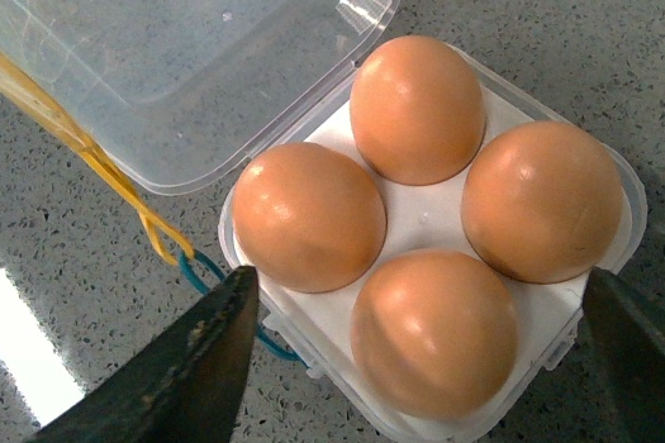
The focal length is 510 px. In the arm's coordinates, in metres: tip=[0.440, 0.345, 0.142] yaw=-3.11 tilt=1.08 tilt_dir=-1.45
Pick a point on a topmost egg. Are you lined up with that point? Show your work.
Topmost egg: at (417, 99)
Going straight down, the gripper lands at: (418, 307)
Gap right in the picture ≈ 0.002 m
Gap up in the picture ≈ 0.059 m
Picture right, in the arm's axes = (cos(yaw), sin(yaw)) = (cos(-3.11), sin(-3.11)) = (-1.000, -0.032)
Picture up, in the arm's axes = (-sin(yaw), cos(yaw)) = (0.032, -1.000)
Move = gap right · picture right + gap up · picture up = 0.002 · (-1.000, -0.032) + 0.059 · (0.032, -1.000) = (0.000, -0.059) m
New position = tip + move = (0.440, 0.345) + (0.000, -0.059) = (0.440, 0.286) m
Distance to move = √(0.000² + (-0.059)²) = 0.059 m
Lined up (within 0.02 m)? 0.059 ≥ 0.02, so no
